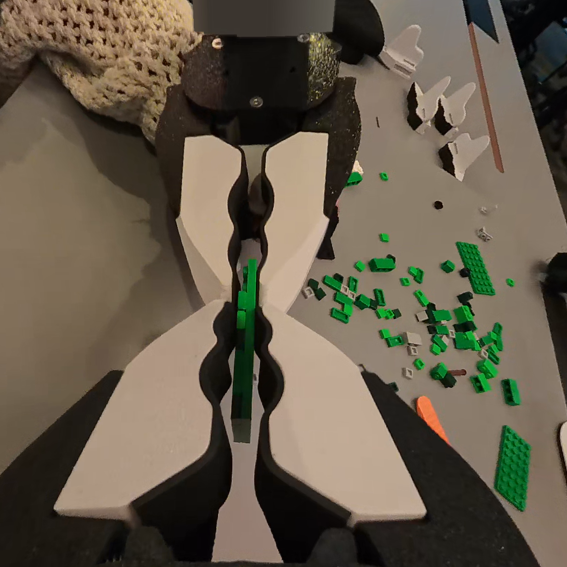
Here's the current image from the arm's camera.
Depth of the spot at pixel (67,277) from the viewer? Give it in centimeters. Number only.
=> 20.7
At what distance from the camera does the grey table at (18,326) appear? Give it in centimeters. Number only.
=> 18.1
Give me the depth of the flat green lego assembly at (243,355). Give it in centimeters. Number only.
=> 12.5
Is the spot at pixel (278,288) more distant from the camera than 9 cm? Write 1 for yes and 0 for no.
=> 1
